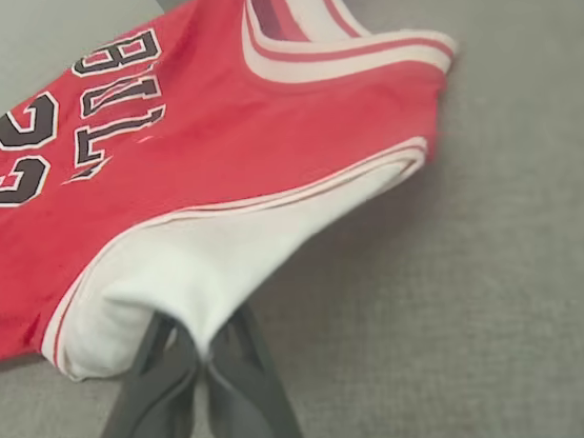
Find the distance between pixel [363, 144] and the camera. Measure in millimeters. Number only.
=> 176
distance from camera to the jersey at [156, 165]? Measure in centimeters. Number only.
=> 22.1
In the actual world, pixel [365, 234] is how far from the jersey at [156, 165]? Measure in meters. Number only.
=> 0.098
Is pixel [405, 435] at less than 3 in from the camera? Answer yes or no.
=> no
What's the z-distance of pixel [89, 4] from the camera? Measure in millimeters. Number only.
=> 626
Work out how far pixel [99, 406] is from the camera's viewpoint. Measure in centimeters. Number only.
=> 17.7
